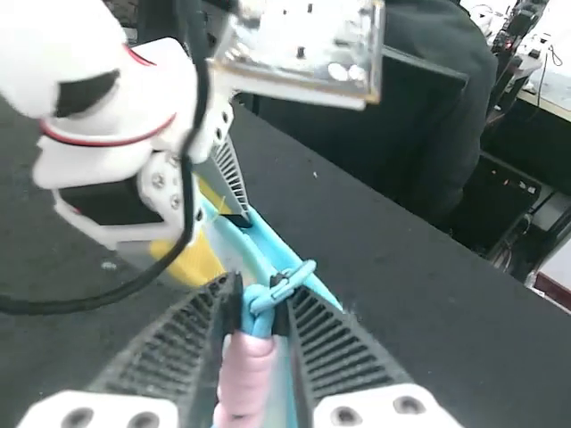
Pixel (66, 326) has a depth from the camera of 29 centimeters.
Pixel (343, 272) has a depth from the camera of 40 centimeters.
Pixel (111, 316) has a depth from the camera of 31 centimeters.
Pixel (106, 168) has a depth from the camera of 13 centimeters.
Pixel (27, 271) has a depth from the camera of 31 centimeters.
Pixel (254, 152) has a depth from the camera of 51 centimeters.
